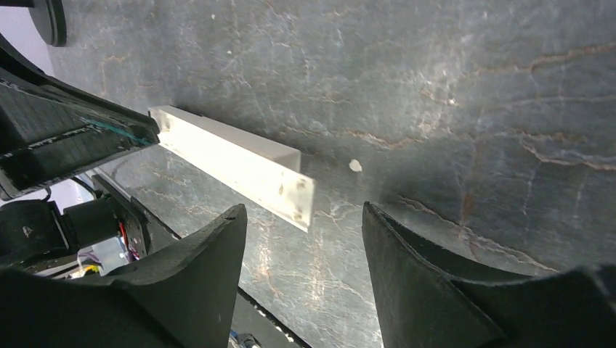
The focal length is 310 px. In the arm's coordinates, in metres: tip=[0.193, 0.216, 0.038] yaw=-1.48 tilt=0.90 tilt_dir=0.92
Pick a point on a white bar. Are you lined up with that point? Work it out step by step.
White bar: at (274, 186)
Spot straight below the gripper: (305, 209)
Offset right in the picture ≈ -0.020 m
Offset up in the picture ≈ 0.007 m
Picture right, in the arm's axes = (cos(yaw), sin(yaw)) = (cos(-1.48), sin(-1.48)) = (0.091, -0.996)
Picture up, in the arm's axes = (-sin(yaw), cos(yaw)) = (0.996, 0.091)
Move = offset right × picture right + offset up × picture up = -0.020 × (0.091, -0.996) + 0.007 × (0.996, 0.091) = (0.005, 0.021) m
New position = tip + move = (0.193, 0.216) + (0.005, 0.021) = (0.198, 0.237) m
Distance to move = √(0.005² + 0.021²) = 0.022 m
Lined up (within 0.02 m)? 0.022 ≥ 0.02, so no
